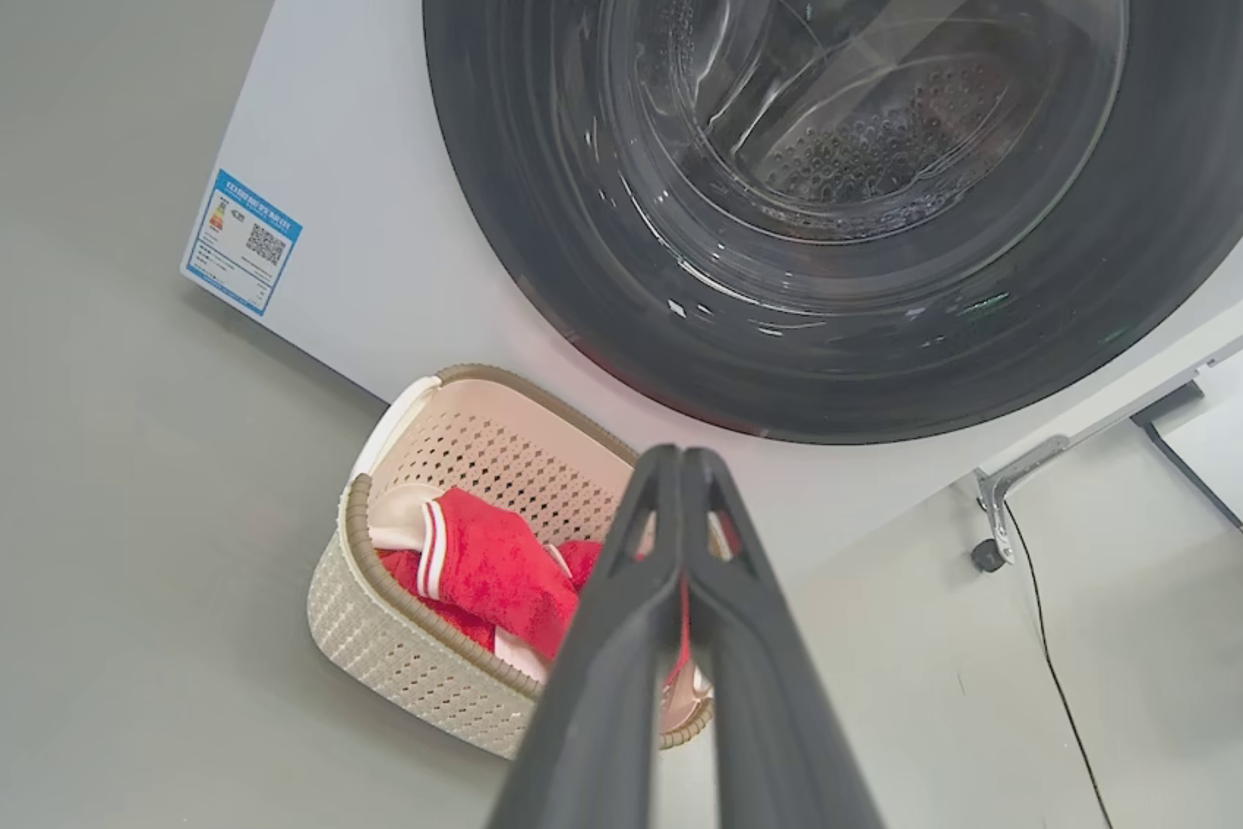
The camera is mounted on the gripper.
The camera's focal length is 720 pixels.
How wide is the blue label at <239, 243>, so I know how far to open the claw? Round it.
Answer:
Approx. 7 centimetres.
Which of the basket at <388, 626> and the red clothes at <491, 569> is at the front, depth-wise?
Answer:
The basket.
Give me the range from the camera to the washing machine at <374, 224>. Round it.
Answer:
Approx. 48 centimetres.
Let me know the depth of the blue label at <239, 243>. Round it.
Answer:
Approx. 50 centimetres.
